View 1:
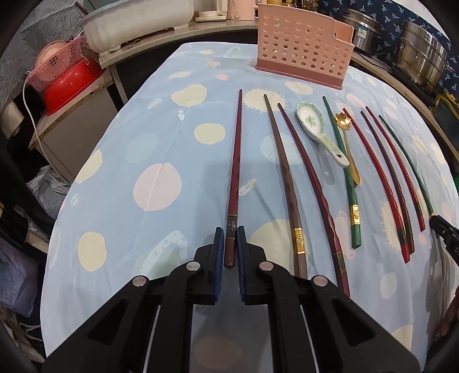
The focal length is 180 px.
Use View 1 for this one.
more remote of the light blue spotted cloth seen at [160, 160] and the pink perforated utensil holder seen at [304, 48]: the pink perforated utensil holder
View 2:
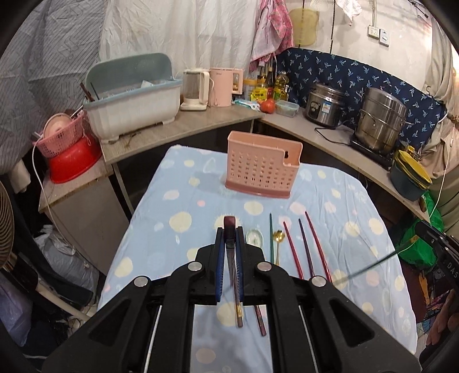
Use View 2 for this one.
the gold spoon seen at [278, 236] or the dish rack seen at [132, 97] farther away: the dish rack
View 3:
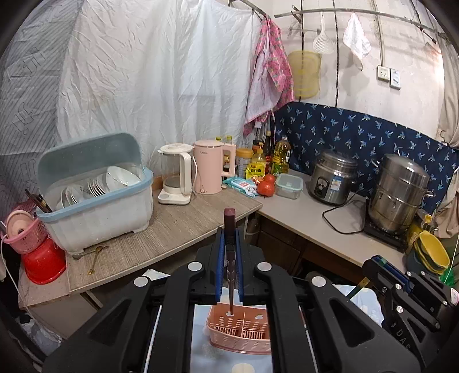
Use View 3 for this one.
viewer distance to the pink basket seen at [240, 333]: 293 mm
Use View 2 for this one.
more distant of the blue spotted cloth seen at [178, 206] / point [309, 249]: the blue spotted cloth seen at [178, 206]
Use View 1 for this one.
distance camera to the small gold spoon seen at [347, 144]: 183 mm
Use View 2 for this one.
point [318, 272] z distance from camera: 309 mm
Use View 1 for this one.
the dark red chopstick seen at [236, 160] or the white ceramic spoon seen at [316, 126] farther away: the white ceramic spoon
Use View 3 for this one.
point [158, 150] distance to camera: 693 mm
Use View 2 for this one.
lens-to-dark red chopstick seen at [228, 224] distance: 124 mm
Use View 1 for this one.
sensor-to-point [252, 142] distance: 180 mm
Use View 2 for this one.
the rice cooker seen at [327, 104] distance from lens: 867 mm
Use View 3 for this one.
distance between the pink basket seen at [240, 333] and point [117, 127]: 783 mm
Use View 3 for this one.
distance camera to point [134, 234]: 524 mm
